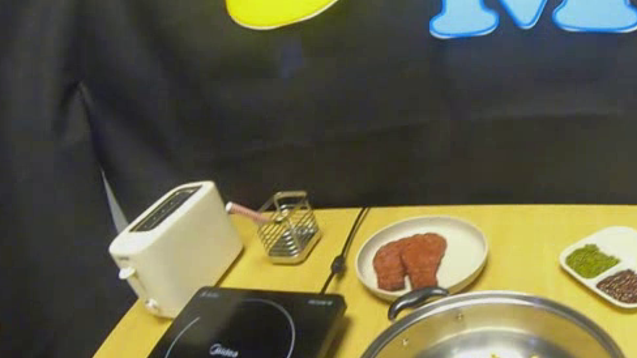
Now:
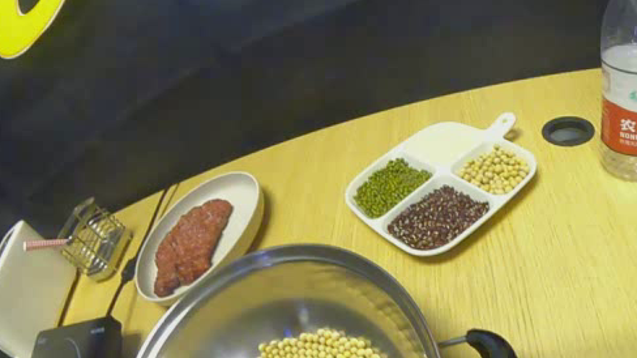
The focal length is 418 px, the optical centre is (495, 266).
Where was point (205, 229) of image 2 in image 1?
[429, 254]
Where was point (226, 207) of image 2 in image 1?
[443, 242]
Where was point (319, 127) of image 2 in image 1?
[512, 201]
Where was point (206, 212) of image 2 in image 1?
[429, 241]
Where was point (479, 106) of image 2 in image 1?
out of view
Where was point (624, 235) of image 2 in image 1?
out of view
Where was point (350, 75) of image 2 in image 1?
[552, 171]
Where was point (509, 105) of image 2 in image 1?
out of view
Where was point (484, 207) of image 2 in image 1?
out of view
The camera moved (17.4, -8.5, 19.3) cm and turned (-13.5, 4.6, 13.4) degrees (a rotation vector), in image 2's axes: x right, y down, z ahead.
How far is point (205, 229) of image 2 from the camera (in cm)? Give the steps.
In image 1: (429, 254)
Lens distortion: too large to triangulate
Depth by eye ~ 40.9 cm
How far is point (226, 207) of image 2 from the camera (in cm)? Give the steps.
In image 1: (443, 242)
Lens distortion: too large to triangulate
Depth by eye ~ 44.1 cm
